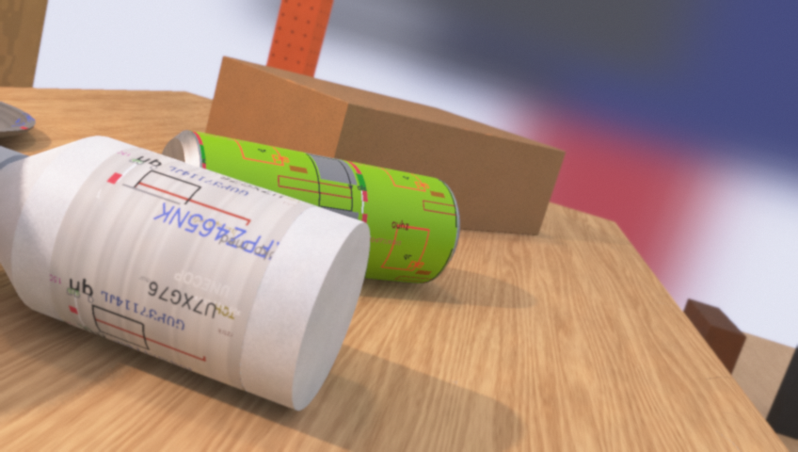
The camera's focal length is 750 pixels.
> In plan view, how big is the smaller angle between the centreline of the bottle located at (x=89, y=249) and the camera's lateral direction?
~13 degrees
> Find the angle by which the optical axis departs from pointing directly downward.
~78 degrees
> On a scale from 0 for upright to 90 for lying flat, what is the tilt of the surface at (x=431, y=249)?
~4 degrees
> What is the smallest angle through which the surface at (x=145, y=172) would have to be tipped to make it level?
~25 degrees
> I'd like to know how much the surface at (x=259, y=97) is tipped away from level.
~90 degrees
